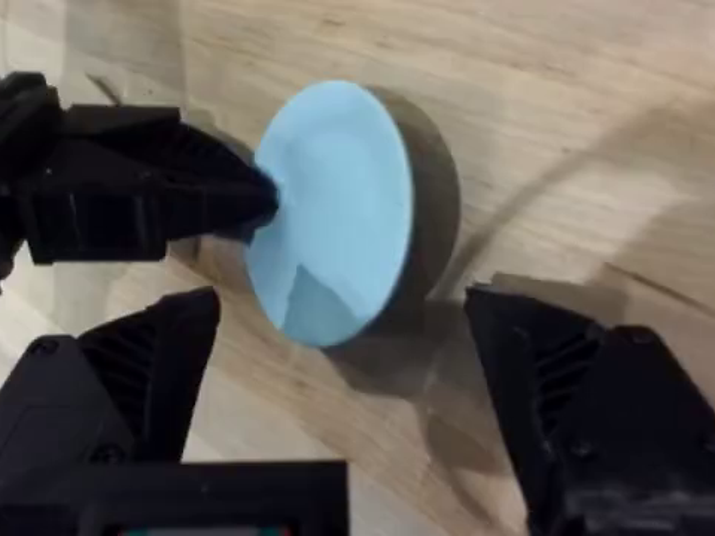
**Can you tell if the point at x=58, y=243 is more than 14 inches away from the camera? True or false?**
false

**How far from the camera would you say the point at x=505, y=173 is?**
around 8.7 inches

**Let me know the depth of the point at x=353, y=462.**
around 10.7 inches

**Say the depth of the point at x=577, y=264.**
around 8.4 inches

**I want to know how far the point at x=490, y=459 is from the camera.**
around 9.3 inches

